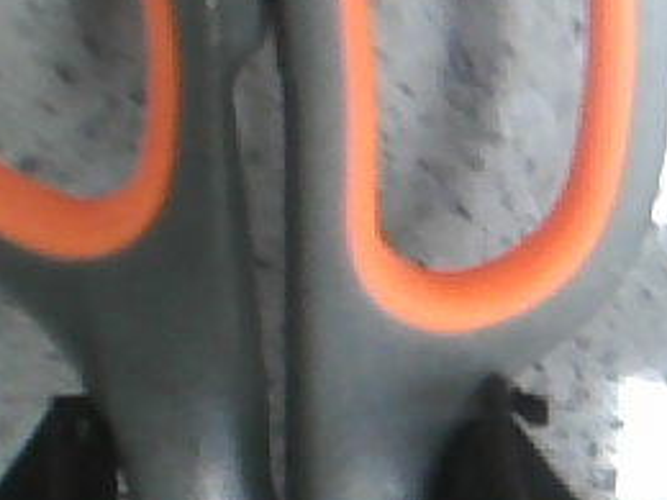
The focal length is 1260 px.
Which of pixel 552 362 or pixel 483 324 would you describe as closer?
pixel 483 324

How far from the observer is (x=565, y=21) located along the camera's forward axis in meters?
0.153

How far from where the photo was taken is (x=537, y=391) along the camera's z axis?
0.164m

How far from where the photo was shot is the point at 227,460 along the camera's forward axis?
107 mm

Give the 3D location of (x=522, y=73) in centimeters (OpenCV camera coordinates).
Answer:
(2.3, -2.2, 15.4)

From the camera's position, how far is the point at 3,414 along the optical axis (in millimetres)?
169

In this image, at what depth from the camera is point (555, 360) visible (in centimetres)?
16.2

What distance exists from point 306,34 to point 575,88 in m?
0.061

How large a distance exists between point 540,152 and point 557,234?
4.7 cm

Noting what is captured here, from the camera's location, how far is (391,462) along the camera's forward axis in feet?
0.350

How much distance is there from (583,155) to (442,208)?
0.159 feet

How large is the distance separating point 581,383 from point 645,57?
2.52 inches

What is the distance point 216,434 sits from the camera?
0.107 metres

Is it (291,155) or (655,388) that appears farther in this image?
(655,388)

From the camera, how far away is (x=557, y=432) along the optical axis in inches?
6.47

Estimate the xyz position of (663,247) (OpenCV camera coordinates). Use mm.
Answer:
(40, 0, 158)

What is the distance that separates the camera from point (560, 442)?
0.165m

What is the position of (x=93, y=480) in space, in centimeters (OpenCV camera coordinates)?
(-1.9, 1.8, 9.9)

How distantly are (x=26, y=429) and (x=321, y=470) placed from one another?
74mm
